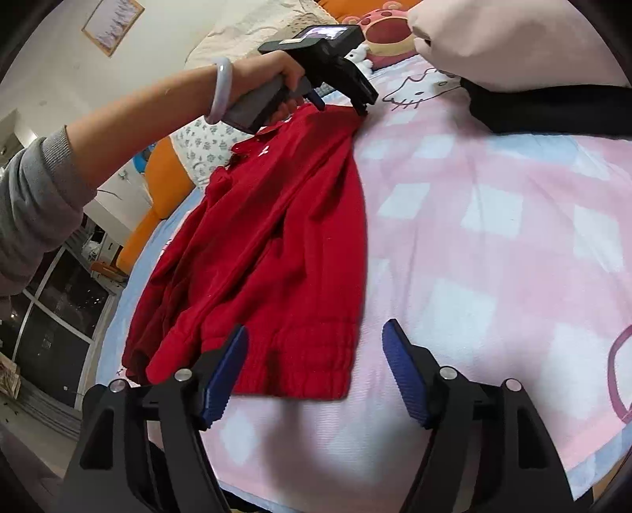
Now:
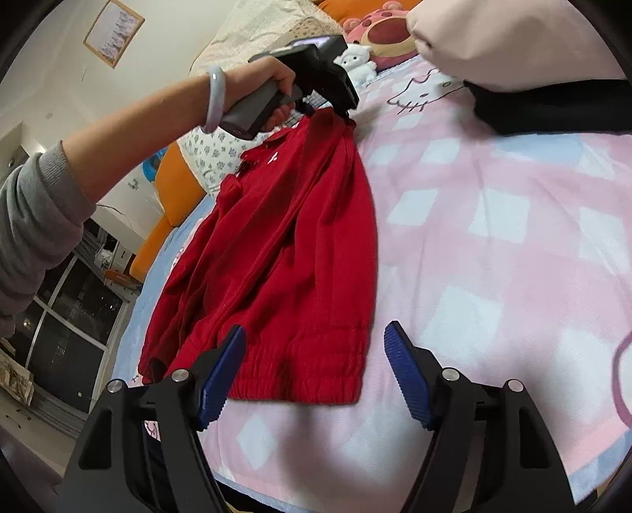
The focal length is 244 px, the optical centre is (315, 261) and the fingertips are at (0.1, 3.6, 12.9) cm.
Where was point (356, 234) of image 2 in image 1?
[346, 226]
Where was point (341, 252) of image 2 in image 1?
[329, 244]
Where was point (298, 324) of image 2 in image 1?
[284, 316]
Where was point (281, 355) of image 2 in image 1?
[266, 348]
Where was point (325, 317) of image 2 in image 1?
[313, 310]
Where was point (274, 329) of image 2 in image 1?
[259, 321]
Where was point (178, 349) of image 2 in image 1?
[162, 340]
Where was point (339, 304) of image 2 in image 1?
[327, 296]
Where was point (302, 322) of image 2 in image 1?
[289, 315]
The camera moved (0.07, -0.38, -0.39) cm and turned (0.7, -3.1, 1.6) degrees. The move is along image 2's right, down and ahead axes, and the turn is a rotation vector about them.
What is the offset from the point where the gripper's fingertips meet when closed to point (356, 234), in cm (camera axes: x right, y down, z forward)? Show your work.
Match in image 1: (346, 226)
Lens distortion: small
With the camera's turn undone = (346, 226) rotated by (-0.7, 3.1, -1.6) degrees = (358, 228)
Parallax in y = 228 - 234 = -6 px, too small to triangulate
Depth by eye ≈ 17.6 cm
Right of the camera = (x - centre x) × depth / focal length = (356 - 315) × 17.6 / 244 = 3.0 cm
Down from the camera = (y - centre y) × depth / focal length = (234 - 261) × 17.6 / 244 = -1.9 cm
Offset = (right, down, depth) - fingertips = (3.0, -1.9, 17.6) - (0.1, 3.6, 12.9) = (2.9, -5.5, 4.7) cm
Would the fingertips close on that exact spot? no
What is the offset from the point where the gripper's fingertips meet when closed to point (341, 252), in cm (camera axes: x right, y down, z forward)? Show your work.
Match in image 1: (329, 244)
Lens distortion: small
With the camera's turn undone = (329, 244) rotated by (-0.7, 3.1, -1.6) degrees = (342, 246)
Parallax in y = 246 - 252 = -6 px, too small to triangulate
Depth by eye ≈ 17.2 cm
Right of the camera = (x - centre x) × depth / focal length = (341 - 315) × 17.2 / 244 = 1.8 cm
Down from the camera = (y - centre y) × depth / focal length = (252 - 261) × 17.2 / 244 = -0.6 cm
Offset = (right, down, depth) - fingertips = (1.8, -0.6, 17.2) - (0.1, 3.6, 12.9) = (1.7, -4.2, 4.3) cm
Would the fingertips close on that exact spot? no
